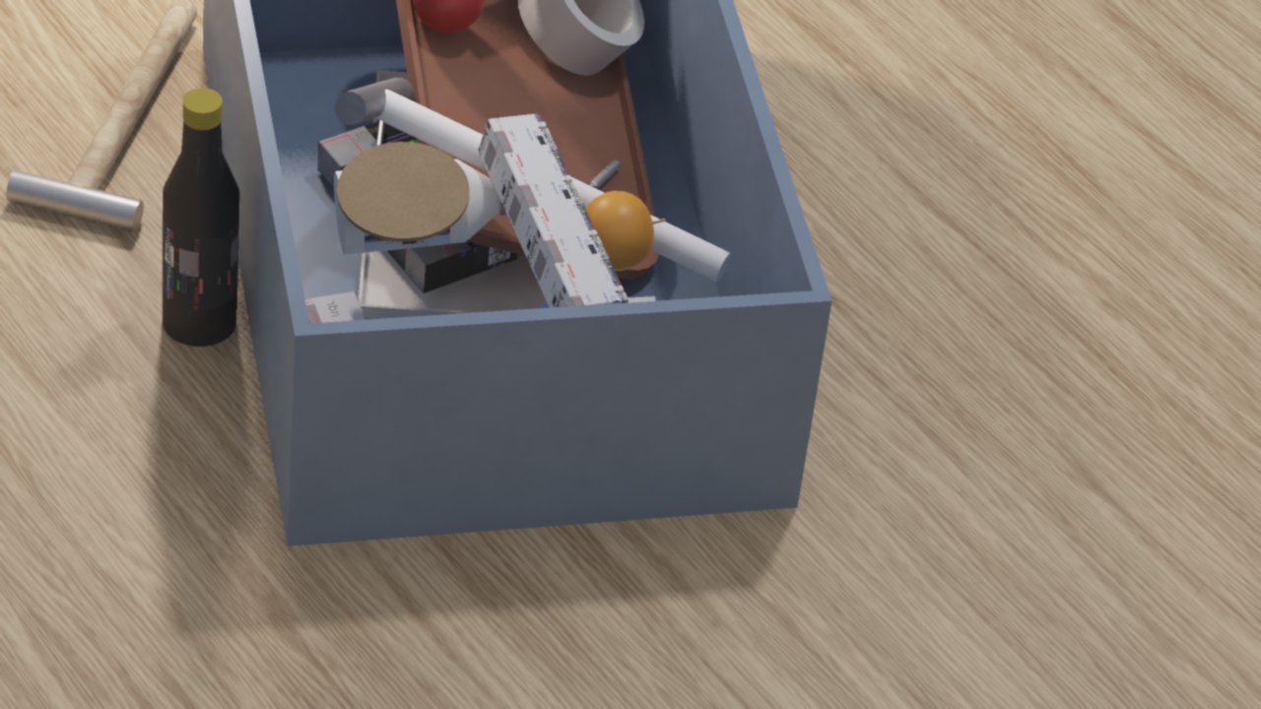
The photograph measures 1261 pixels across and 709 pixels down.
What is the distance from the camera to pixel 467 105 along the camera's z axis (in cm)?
317.4

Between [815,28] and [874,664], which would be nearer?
[874,664]

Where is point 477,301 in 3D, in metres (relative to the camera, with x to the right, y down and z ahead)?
(-0.125, -0.043, 3.128)

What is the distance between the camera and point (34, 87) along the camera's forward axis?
3.285 m

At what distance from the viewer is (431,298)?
3.126 meters

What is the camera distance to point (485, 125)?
3.170 metres

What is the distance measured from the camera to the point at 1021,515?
301.3 centimetres

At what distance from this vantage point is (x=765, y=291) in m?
3.002

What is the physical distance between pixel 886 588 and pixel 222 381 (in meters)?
0.552

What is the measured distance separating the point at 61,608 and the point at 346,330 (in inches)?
12.16

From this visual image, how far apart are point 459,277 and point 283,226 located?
12.32 inches

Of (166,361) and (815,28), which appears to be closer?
(166,361)

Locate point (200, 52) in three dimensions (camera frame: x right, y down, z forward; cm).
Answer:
(-37.4, -26.2, 333.8)

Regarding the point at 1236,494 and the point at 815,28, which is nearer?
the point at 1236,494

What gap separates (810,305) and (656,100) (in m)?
0.538

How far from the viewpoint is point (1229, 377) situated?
10.334ft

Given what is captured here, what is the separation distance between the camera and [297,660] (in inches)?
111.69
